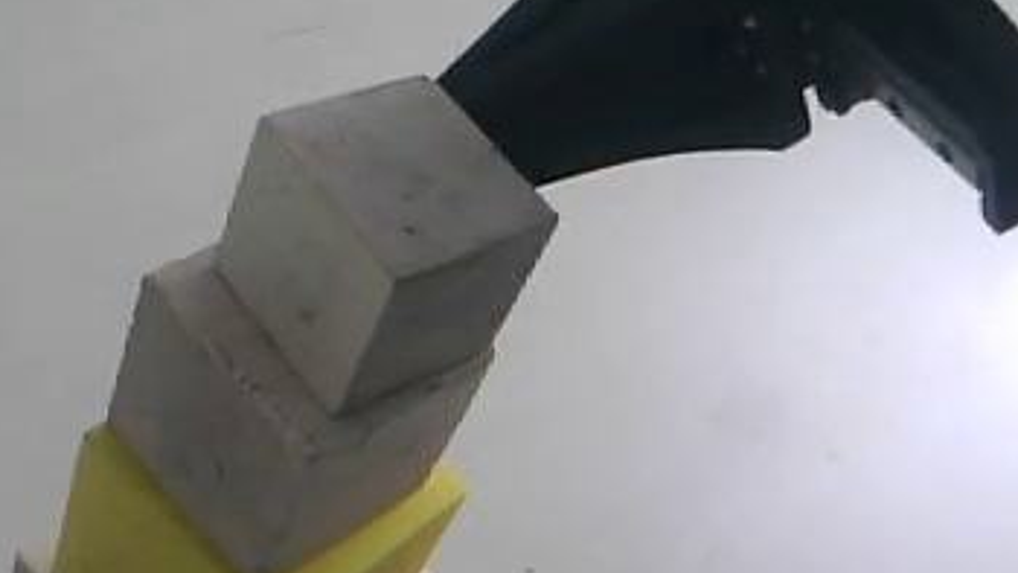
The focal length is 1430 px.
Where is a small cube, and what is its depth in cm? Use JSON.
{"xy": [382, 242], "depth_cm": 23.4}
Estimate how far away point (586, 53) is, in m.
0.264
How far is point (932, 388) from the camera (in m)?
0.612
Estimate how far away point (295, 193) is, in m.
0.242
